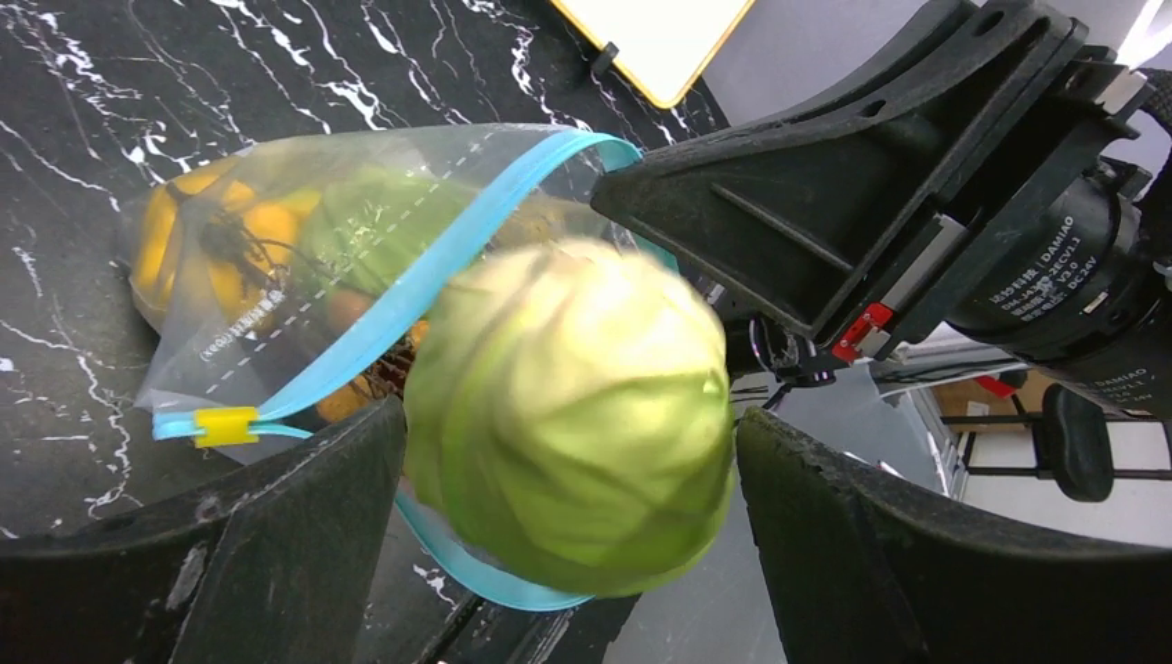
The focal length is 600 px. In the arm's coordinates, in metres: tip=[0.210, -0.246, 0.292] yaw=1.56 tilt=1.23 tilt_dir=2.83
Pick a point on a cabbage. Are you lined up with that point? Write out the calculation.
Cabbage: at (567, 407)
Going straight down, the gripper lands at: (282, 455)
Offset right in the picture ~ -0.014 m, after correcting for the viewing angle (in raw pixels, the point is right of the landing spot)
Offset up in the picture ~ -0.001 m
Picture right, in the arm's axes = (cos(yaw), sin(yaw)) = (cos(1.56), sin(1.56)) = (0.011, 1.000)
Picture up, in the arm's axes = (-sin(yaw), cos(yaw)) = (-1.000, 0.011)
Move = offset right * picture right + offset up * picture up = -0.014 * (0.011, 1.000) + (-0.001) * (-1.000, 0.011) = (0.001, -0.014) m
Target = tip + move = (0.210, -0.246) + (0.001, -0.014) = (0.211, -0.260) m
Distance to move = sqrt(0.001**2 + (-0.014)**2) = 0.014 m
Lined up (within 0.02 m)? 0.014 < 0.02, so yes
